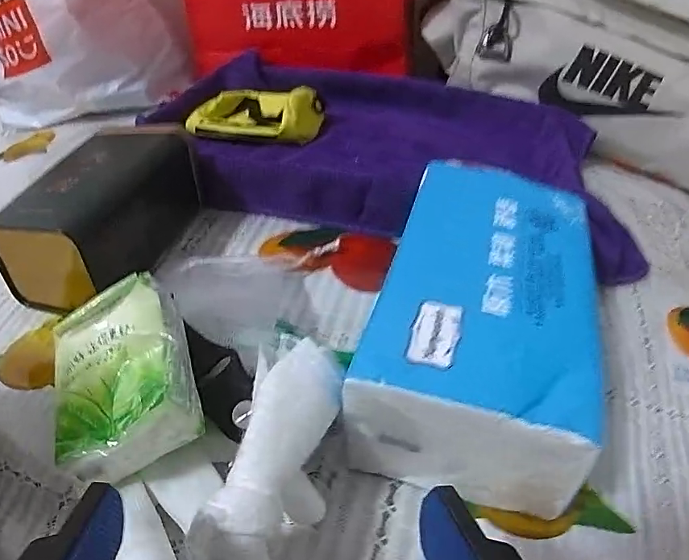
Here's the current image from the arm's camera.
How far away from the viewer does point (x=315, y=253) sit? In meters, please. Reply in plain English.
Point (x=315, y=253) sits 0.286 meters from the camera.

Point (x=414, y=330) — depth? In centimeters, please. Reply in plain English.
Point (x=414, y=330) has a depth from the camera of 16.3 centimeters.

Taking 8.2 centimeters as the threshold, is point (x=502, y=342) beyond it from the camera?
yes

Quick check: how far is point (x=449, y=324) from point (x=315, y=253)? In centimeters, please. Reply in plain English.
The segment joining point (x=449, y=324) and point (x=315, y=253) has a length of 13.7 centimeters.

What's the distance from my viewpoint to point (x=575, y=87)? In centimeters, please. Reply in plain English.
Measured from the camera, point (x=575, y=87) is 38.8 centimeters away.

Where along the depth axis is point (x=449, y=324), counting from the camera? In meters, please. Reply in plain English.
The depth of point (x=449, y=324) is 0.163 meters.

